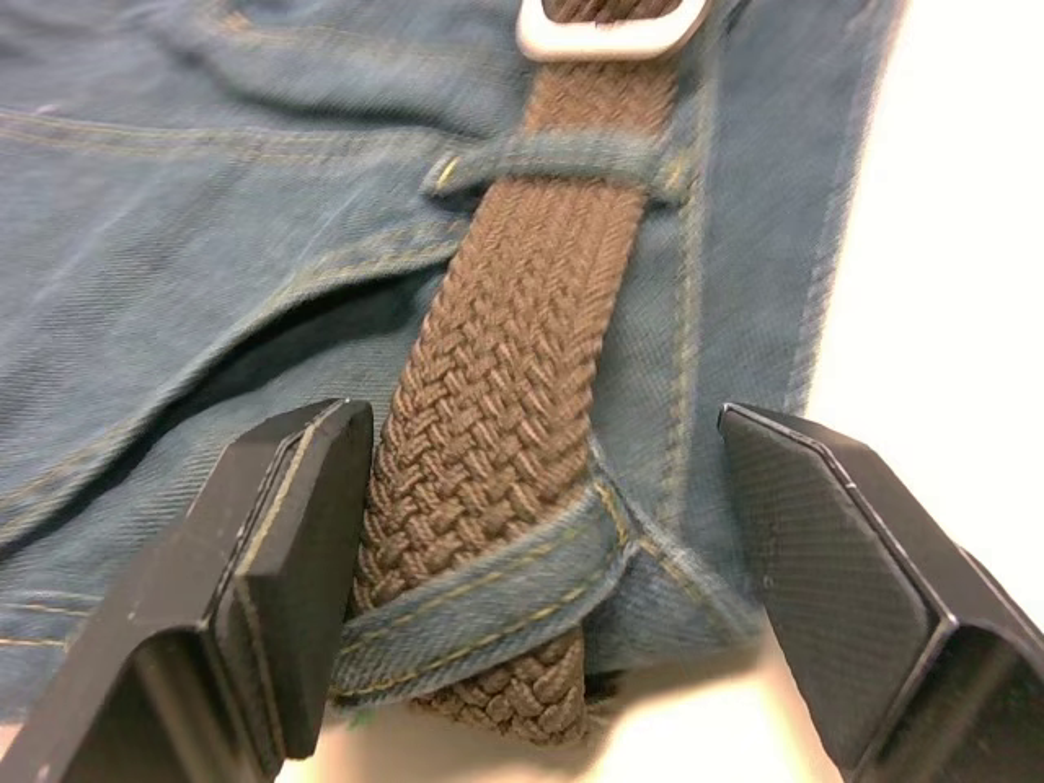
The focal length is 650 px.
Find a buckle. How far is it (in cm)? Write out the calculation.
Pixel: (637, 39)
Endpoints: (517, 30), (695, 30)
Size in the image = 695 - 517 = 178 px
True size ≈ 3.9 cm
Depth = focal length × true size / size in the image = 650 × 3.9 / 178 = 14.2 cm
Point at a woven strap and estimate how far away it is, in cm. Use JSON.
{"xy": [480, 460], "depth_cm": 8.8}
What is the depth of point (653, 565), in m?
0.090
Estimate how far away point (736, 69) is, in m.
0.138
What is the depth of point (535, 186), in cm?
12.2
